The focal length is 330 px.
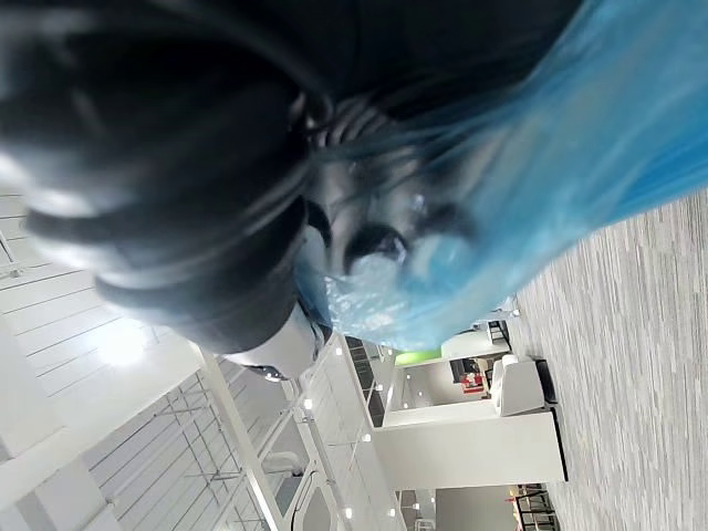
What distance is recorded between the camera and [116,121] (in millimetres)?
72

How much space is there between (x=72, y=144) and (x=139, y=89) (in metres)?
0.02

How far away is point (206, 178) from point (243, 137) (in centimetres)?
1.7

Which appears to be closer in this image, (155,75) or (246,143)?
(155,75)

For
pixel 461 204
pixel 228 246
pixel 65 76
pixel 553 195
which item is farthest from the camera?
pixel 553 195

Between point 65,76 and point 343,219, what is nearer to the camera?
point 65,76

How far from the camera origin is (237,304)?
91 mm

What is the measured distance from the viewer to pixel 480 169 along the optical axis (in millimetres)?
122

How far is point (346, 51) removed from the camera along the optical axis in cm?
9.8

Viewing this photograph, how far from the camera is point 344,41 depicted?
0.240ft

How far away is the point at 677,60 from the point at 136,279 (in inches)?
6.94

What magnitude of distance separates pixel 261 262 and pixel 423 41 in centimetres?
9.1

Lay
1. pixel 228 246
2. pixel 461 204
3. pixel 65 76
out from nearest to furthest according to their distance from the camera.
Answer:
pixel 65 76, pixel 228 246, pixel 461 204

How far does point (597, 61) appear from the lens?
0.11m

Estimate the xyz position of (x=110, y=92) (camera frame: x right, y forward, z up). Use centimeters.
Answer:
(-4.0, 5.7, 3.2)

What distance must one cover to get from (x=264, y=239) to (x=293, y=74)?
0.161ft

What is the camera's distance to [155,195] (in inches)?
3.88

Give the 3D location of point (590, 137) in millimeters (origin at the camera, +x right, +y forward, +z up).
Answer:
(96, 128, 55)

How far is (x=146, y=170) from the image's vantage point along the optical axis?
0.312ft

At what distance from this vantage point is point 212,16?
60 millimetres

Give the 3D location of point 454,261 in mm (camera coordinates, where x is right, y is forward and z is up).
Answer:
(40, 118, 6)

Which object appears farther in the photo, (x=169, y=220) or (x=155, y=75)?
(x=169, y=220)
